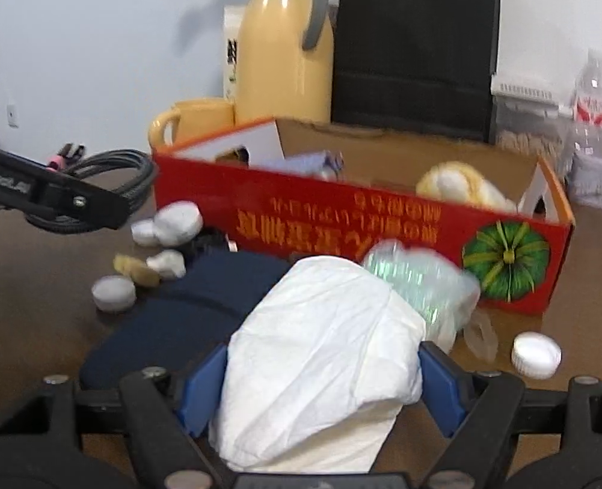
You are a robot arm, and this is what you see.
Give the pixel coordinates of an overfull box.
Not found.

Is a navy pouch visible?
Yes.

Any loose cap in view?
Yes.

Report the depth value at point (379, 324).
14 centimeters.

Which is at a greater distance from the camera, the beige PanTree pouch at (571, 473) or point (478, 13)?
Not visible.

